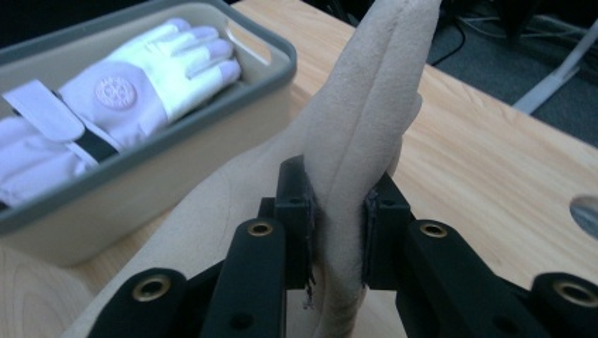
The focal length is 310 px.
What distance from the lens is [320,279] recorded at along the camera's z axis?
0.093m

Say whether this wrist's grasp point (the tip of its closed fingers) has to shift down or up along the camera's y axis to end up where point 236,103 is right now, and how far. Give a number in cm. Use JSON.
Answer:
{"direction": "up", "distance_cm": 5.6}

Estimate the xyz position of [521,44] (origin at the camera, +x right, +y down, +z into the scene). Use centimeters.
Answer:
(111.6, -62.4, 152.4)

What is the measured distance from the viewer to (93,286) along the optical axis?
0.762 ft

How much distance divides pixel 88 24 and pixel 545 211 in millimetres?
464

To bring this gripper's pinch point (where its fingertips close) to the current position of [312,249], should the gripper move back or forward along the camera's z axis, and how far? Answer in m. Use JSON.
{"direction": "back", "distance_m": 0.020}

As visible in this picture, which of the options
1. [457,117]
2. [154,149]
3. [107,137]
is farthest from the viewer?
[457,117]

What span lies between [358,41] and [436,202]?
0.767 feet

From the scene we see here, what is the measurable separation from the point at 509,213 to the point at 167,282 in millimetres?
298

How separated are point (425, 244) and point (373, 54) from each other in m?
0.047

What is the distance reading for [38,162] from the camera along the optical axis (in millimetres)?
218

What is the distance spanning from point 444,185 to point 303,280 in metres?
0.247

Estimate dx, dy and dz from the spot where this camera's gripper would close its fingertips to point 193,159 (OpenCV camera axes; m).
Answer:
(-0.093, -0.014, 0.134)

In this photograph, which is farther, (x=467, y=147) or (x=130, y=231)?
(x=467, y=147)

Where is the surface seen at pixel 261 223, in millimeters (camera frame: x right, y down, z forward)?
(-9, 13, 73)

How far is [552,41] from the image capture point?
1.532 meters

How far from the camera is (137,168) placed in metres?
0.212

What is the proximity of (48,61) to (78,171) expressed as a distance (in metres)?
0.154

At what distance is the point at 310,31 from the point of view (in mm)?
456

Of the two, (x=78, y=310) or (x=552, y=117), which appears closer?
(x=78, y=310)

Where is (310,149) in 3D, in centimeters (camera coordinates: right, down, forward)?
(0.4, -0.6, 9.4)

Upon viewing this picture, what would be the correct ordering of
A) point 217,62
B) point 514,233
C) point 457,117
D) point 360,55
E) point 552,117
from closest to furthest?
point 360,55 → point 514,233 → point 217,62 → point 457,117 → point 552,117

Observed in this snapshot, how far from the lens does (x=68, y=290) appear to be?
0.230 m

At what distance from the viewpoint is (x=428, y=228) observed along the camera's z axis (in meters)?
0.072

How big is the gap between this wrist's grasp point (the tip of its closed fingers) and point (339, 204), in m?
0.026

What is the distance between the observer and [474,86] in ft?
4.350

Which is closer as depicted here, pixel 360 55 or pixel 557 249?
pixel 360 55
